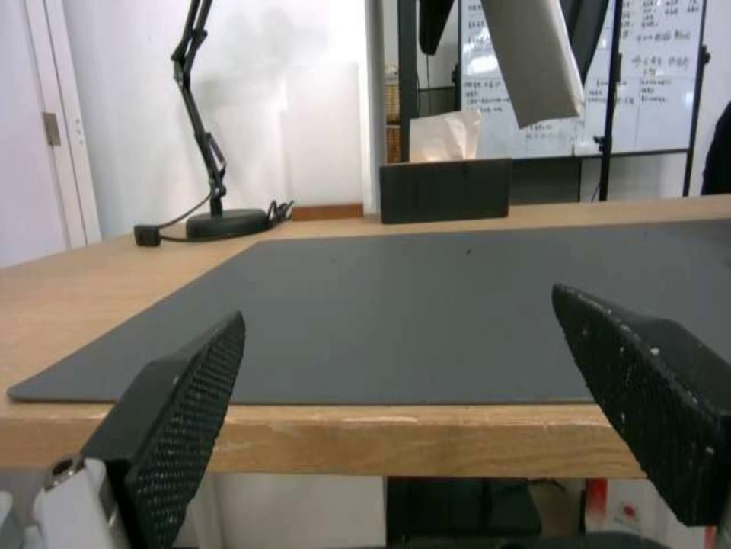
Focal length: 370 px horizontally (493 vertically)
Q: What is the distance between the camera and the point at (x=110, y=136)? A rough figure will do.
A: Approximately 0.83m
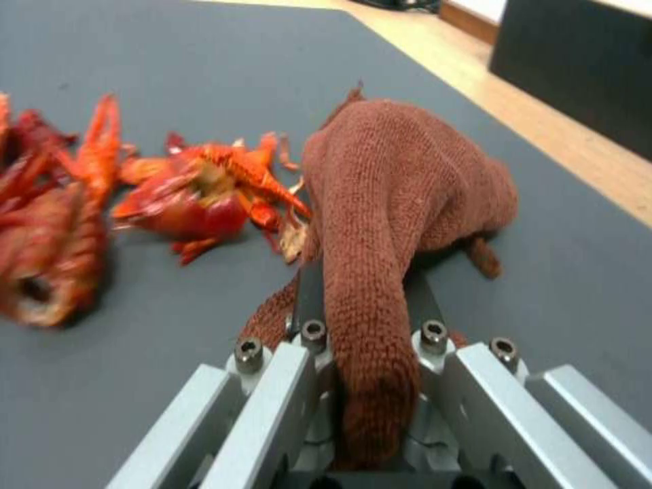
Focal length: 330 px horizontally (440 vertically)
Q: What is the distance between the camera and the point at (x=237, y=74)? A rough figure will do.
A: Approximately 0.28m
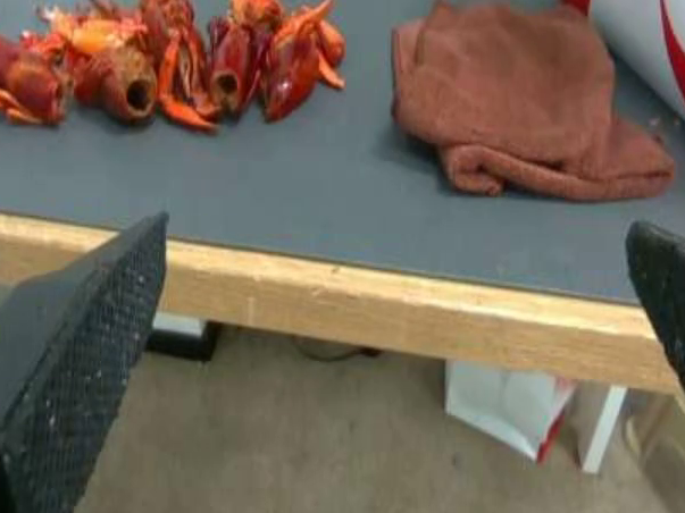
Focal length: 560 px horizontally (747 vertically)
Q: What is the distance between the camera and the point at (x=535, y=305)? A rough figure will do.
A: Approximately 0.22m
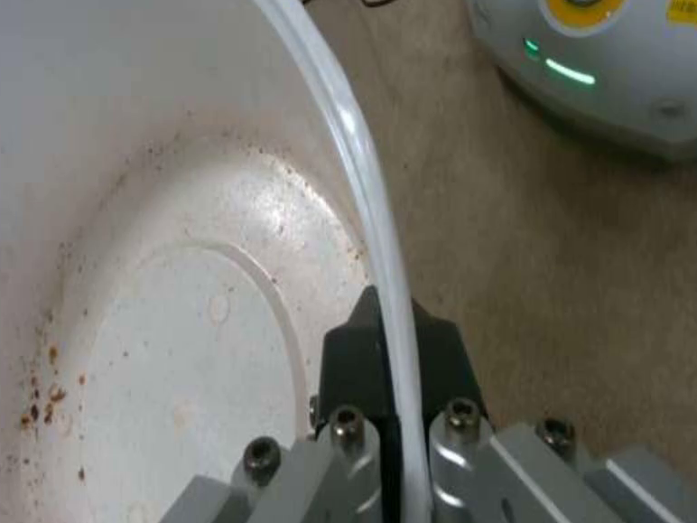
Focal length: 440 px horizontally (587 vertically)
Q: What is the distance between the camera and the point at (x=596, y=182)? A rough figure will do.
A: Approximately 0.65m
